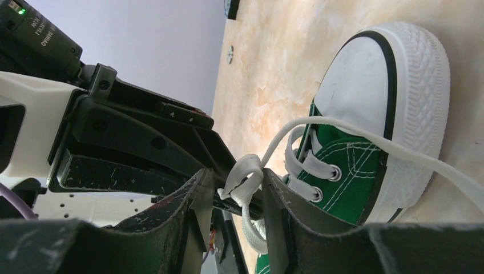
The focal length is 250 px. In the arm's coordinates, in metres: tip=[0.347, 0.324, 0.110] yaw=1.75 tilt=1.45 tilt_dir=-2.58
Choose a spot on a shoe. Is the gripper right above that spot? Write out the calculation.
Shoe: at (362, 165)
Where the gripper would land: (239, 172)
Gap right in the image ≈ 0.044 m
Gap up in the image ≈ 0.000 m
Image right, in the arm's axes = (cos(yaw), sin(yaw)) = (cos(1.75), sin(1.75)) = (-0.178, 0.984)
Image up, in the arm's axes = (-sin(yaw), cos(yaw)) = (-0.984, -0.178)
Move = gap right × image right + gap up × image up = 0.044 × (-0.178, 0.984) + 0.000 × (-0.984, -0.178) = (-0.008, 0.043) m
Target = tip + move = (0.347, 0.324) + (-0.008, 0.043) = (0.339, 0.367) m
Length of the move = √((-0.008)² + 0.043²) = 0.044 m
Lined up (within 0.02 m)? 0.044 ≥ 0.02, so no
